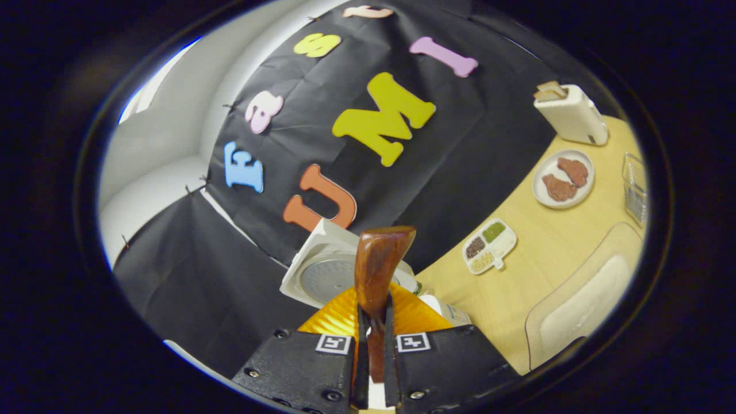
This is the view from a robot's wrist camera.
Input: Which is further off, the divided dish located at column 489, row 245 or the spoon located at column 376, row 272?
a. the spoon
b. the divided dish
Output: b.
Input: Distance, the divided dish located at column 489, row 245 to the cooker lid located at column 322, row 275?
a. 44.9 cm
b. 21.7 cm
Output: a.
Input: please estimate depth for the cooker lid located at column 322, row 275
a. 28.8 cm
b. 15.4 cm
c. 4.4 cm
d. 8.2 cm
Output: a.
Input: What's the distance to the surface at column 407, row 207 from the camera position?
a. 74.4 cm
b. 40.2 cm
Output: a.
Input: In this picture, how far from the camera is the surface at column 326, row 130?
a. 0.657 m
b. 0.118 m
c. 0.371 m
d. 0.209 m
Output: a.
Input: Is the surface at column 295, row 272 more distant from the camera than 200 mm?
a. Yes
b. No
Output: a.
